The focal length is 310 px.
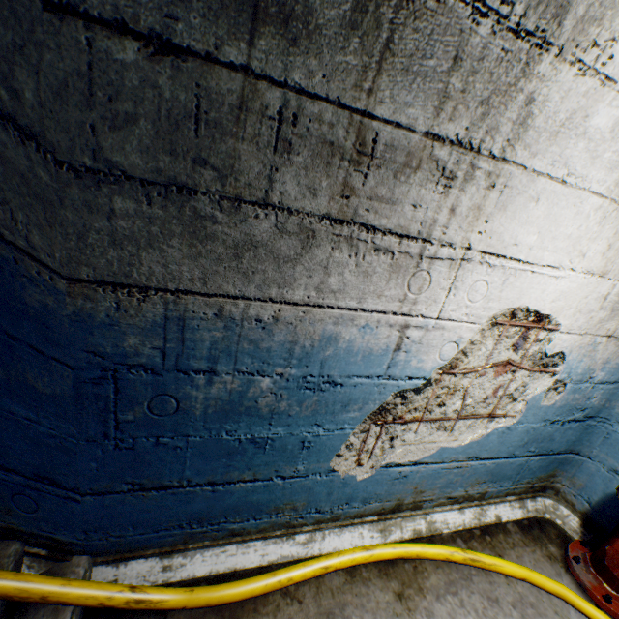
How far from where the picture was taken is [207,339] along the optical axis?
3.82ft

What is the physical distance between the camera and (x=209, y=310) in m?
1.12

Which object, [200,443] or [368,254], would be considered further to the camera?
[200,443]

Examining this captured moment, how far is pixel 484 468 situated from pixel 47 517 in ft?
8.09

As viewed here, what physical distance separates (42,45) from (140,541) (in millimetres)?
1951

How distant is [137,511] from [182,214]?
1.39 meters

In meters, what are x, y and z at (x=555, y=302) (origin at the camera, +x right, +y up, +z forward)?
(1.27, 0.04, 1.60)

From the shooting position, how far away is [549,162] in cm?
120

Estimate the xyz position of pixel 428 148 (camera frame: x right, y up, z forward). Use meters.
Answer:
(0.41, 0.55, 1.07)

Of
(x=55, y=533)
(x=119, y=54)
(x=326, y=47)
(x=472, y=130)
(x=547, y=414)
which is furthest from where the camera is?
(x=547, y=414)

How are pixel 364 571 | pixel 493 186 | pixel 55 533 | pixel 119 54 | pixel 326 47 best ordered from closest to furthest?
pixel 119 54 → pixel 326 47 → pixel 493 186 → pixel 55 533 → pixel 364 571

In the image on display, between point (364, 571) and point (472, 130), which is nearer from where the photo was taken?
point (472, 130)

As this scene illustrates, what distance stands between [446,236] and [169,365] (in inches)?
47.1

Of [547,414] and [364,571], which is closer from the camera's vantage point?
[364,571]

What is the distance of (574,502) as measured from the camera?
2459 millimetres

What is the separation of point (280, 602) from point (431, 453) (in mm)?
1148

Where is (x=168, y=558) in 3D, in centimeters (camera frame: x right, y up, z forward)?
(-73, -129, 160)

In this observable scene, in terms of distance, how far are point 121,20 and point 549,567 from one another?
11.7 ft

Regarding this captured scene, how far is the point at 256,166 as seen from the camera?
3.14 ft

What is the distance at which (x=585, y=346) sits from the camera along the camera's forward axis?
1839 millimetres

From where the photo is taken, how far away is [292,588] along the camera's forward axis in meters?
1.70

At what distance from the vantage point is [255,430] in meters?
1.42

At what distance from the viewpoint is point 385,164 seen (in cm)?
106
